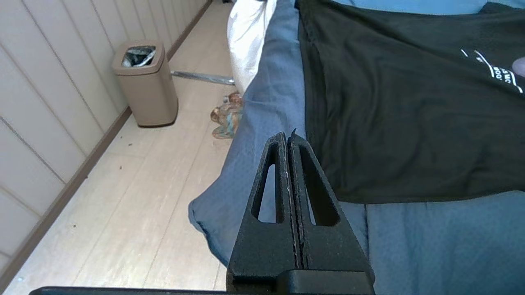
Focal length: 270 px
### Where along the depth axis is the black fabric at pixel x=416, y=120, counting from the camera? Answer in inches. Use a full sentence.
The camera is separated from the black fabric at pixel x=416, y=120 by 14.7 inches.

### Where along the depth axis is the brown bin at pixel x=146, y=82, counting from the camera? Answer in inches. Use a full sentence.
The camera is separated from the brown bin at pixel x=146, y=82 by 42.5 inches.

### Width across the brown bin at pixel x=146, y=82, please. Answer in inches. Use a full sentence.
The estimated width of the brown bin at pixel x=146, y=82 is 8.1 inches.

